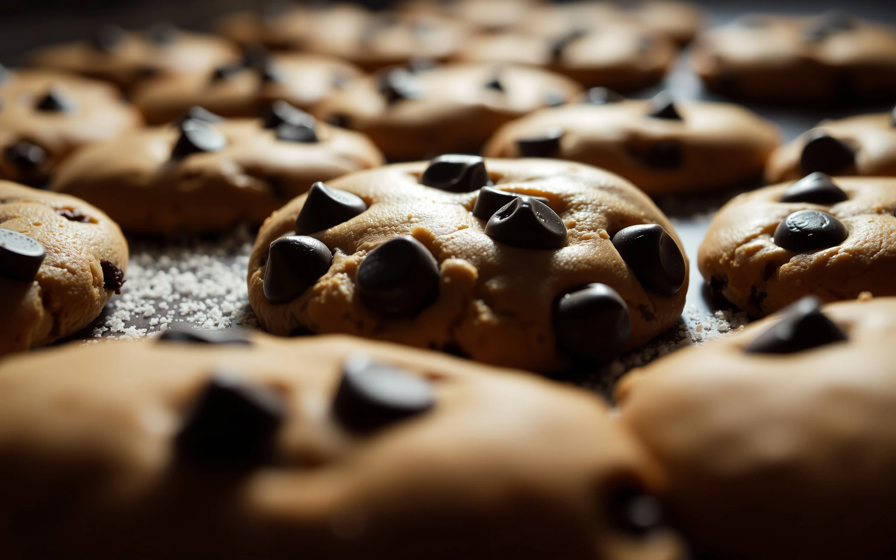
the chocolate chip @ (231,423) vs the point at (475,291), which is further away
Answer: The point at (475,291).
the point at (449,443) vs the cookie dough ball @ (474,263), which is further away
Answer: The cookie dough ball @ (474,263).
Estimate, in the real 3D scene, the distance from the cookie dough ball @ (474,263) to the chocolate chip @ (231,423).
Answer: 0.043m.
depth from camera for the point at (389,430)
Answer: 0.095m.
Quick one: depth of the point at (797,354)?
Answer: 0.104m.
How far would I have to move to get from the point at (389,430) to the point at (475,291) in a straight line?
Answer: 0.033m.
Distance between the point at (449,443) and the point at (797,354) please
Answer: 0.039m.
